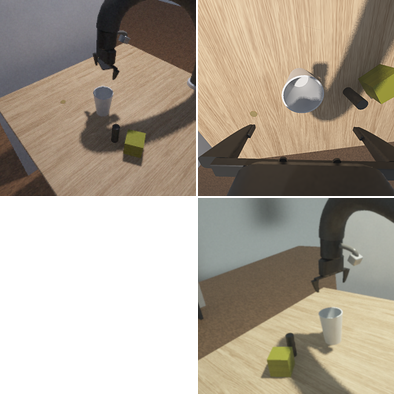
Pick the farther one: the coin at [253, 114] or the spot at pixel [351, 54].
Answer: The coin at [253, 114]
How long would a straight line from the cylinder at [355, 98] to the coin at [253, 114] be? Round it.
Answer: About 0.30m
Find the depth of the cylinder at [355, 98]. Round it.
Answer: About 0.26m
